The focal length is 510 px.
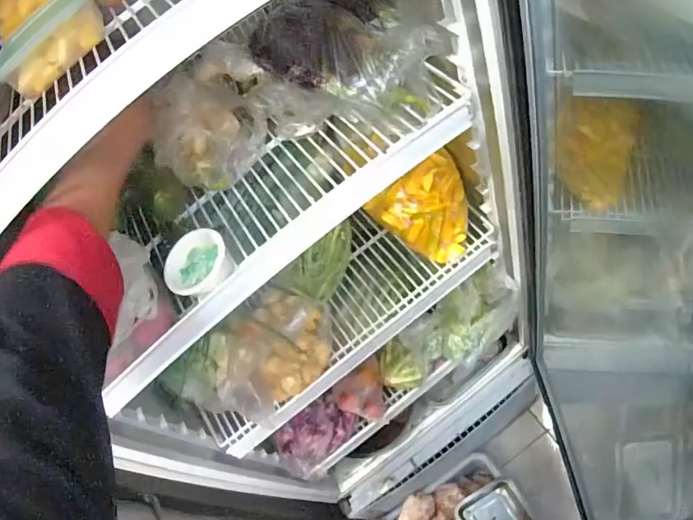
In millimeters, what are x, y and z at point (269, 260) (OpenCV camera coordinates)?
(-79, 0, 518)

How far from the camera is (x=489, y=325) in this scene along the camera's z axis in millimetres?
945

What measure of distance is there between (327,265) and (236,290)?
29.9cm

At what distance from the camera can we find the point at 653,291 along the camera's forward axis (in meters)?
1.10

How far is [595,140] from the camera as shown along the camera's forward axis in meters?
0.72

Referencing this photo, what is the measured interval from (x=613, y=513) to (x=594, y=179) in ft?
3.25

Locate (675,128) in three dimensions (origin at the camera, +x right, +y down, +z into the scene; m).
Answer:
(0.698, -0.309, 0.907)

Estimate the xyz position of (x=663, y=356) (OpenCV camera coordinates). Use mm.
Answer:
(829, 238, 1128)

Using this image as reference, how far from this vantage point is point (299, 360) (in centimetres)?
74.4

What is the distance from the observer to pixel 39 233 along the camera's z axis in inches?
12.96

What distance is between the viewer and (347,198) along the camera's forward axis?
0.53 metres

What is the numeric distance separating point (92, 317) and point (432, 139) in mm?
372

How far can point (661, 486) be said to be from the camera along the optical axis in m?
1.13

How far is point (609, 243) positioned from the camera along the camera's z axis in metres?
0.95

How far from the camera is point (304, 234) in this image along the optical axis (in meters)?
0.53
